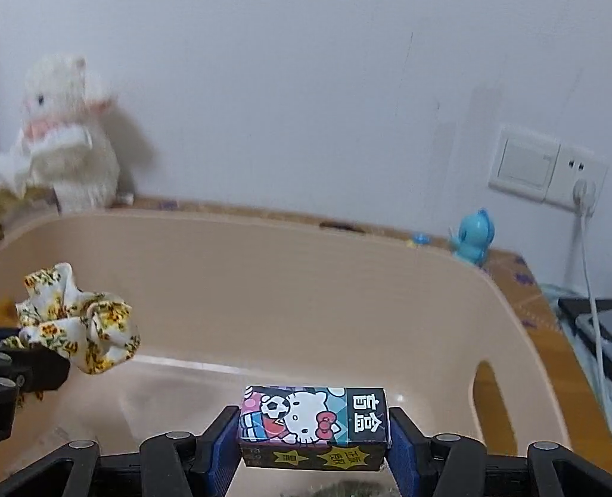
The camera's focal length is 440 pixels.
Give a pixel on a scrunchie, and its distance along the optical axis in cm.
=> (80,330), 17.9 cm
In three-dimensional space, how far apart are the spot at (431,231) and the basket at (258,255)? Reply in plain English.
=> They're about 39.0 cm apart.
Range to the spot at (19,156)? Reply in plain English.
=> It's about 44.6 cm away.
I want to know how far the small Hello Kitty box is from the camera. Reply in plain English.
=> The depth is 12.1 cm.
